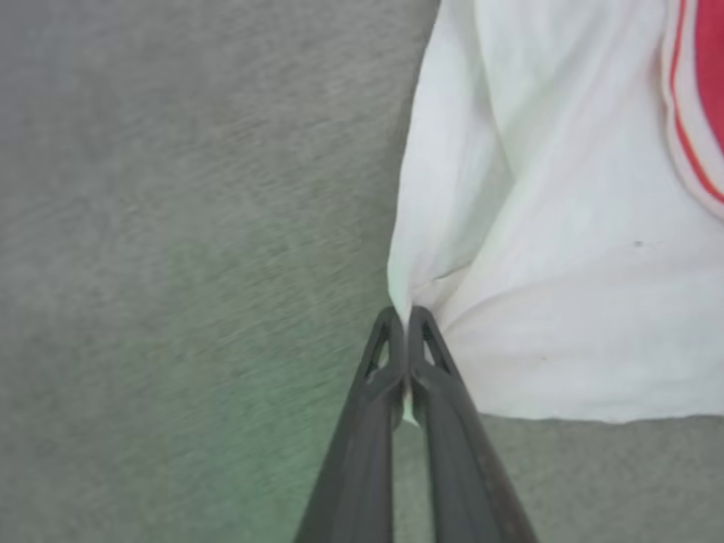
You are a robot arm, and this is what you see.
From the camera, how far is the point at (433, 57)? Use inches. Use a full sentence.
In this image, the depth of the point at (433, 57) is roughly 4.3 inches.

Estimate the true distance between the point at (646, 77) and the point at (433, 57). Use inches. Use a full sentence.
The direct distance between the point at (646, 77) and the point at (433, 57) works out to 2.7 inches.

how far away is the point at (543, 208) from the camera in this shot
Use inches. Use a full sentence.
From the lens, the point at (543, 208) is about 4.1 inches away.

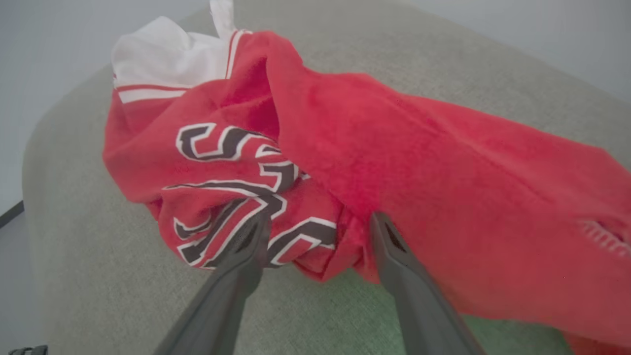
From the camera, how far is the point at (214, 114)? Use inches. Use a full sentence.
In this image, the depth of the point at (214, 114) is roughly 5.0 inches.

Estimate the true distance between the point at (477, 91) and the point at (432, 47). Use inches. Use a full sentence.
The direct distance between the point at (477, 91) and the point at (432, 47) works out to 2.9 inches.

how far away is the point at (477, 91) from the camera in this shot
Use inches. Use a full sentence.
From the lens, the point at (477, 91) is about 8.3 inches away.

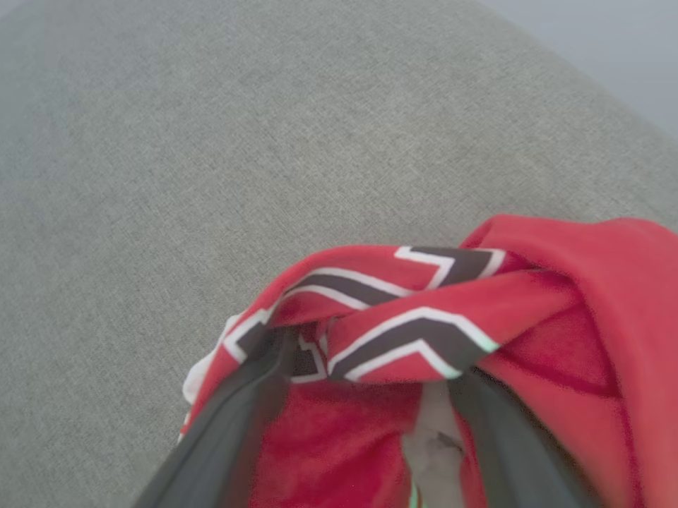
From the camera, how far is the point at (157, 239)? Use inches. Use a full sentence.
In this image, the depth of the point at (157, 239) is roughly 7.8 inches.

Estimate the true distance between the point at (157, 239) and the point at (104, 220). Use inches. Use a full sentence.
The direct distance between the point at (157, 239) and the point at (104, 220) works out to 1.5 inches.

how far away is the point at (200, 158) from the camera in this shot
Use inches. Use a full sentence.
From the lens, the point at (200, 158) is about 8.4 inches away.

